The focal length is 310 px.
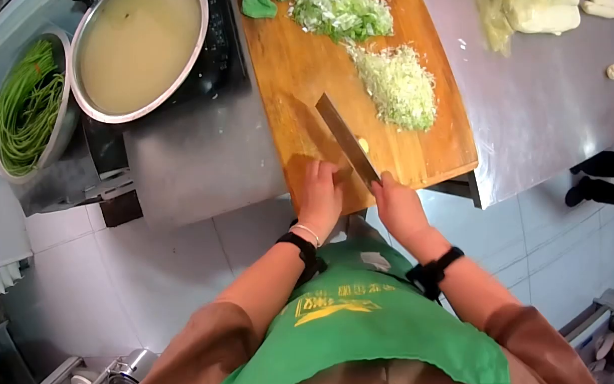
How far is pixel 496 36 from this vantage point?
617mm

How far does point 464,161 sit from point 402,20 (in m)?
0.358

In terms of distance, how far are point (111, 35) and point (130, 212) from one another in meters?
1.148

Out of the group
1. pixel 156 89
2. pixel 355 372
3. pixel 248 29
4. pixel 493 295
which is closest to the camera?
pixel 355 372

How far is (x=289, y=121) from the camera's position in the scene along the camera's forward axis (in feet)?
2.066

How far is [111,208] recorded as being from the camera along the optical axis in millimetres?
1416

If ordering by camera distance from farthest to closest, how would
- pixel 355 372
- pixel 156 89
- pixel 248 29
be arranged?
pixel 248 29 → pixel 156 89 → pixel 355 372

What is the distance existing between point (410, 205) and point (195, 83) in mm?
499

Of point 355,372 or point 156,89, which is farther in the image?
point 156,89

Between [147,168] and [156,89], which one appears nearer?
[156,89]

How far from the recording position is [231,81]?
0.645 metres

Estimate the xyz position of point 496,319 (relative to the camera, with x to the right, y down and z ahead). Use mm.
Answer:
(244, 176, 329)

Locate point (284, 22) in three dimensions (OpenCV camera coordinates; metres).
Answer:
(-0.060, -0.374, 0.615)

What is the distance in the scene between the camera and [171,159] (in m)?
0.660

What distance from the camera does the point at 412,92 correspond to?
589 mm

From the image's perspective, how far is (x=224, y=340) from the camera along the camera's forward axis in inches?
11.64

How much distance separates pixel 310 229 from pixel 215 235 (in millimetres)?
1051

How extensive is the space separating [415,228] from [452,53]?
49.0 cm

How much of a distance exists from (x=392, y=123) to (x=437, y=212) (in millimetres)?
957

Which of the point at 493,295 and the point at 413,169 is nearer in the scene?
the point at 493,295

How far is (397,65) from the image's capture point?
23.36 inches

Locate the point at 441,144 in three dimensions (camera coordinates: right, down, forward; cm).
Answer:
(29.8, -10.4, 63.5)

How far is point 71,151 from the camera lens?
1.955 feet
